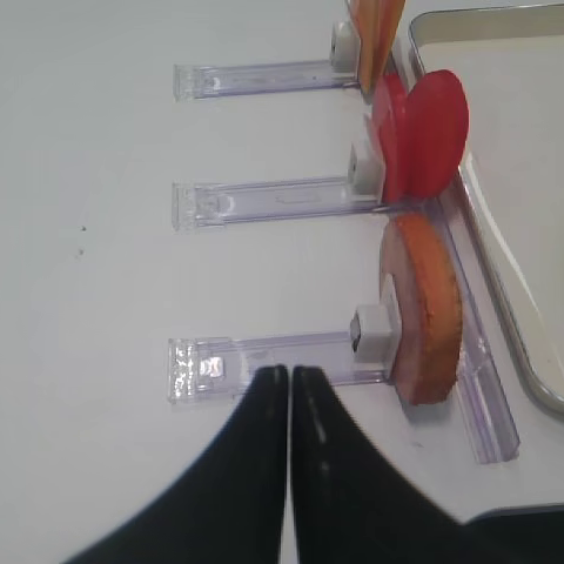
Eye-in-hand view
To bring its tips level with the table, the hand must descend 0.20 m.
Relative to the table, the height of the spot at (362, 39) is 0.04 m.
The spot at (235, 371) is 0.00 m above the table.
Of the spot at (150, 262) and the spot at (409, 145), the spot at (150, 262) is lower.
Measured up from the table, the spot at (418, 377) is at 0.06 m.
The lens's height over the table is 0.31 m.
